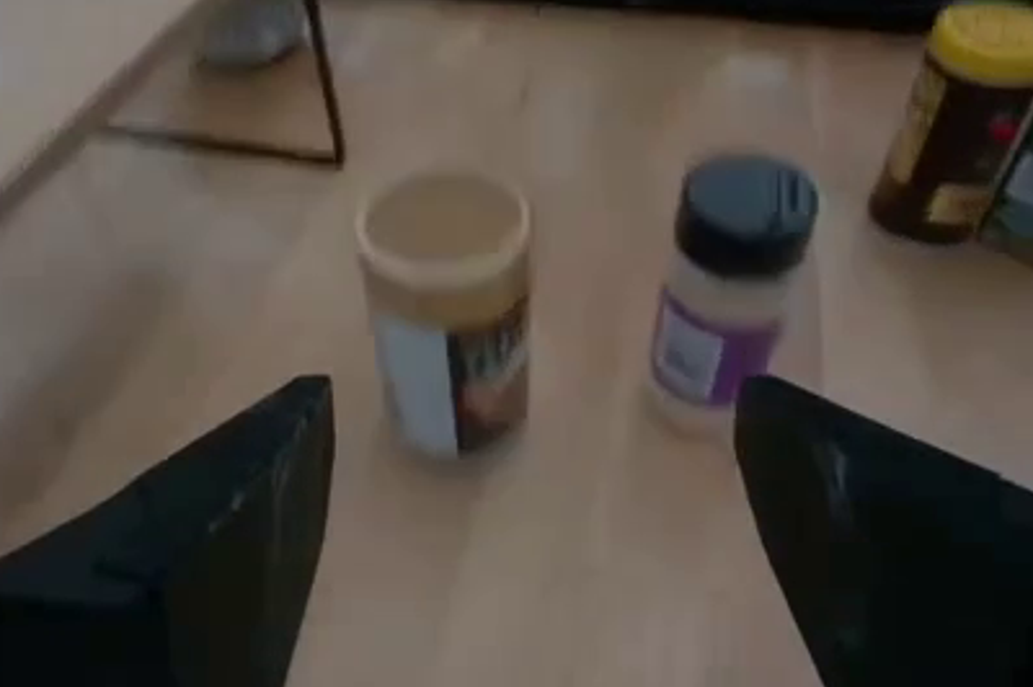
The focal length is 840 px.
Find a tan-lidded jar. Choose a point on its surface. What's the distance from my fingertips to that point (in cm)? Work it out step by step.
Where the fingertips would meet: pixel (540, 418), depth: about 11.0 cm
Tan-lidded jar: pixel (442, 228), depth: about 27.1 cm
Ahead = object depth - fingertip depth = 27.1 - 11.0 = 16.1 cm
Right of the fingertips: about -1.6 cm
Down from the fingertips: about -3.3 cm
Total distance = sqrt(ahead^2 + right^2 + down^2) = sqrt(16.1^2 + (-1.6)^2 + (-3.3)^2) = 16.5 cm
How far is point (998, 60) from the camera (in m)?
0.337
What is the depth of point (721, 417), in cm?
32.8
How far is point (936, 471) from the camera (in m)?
0.078
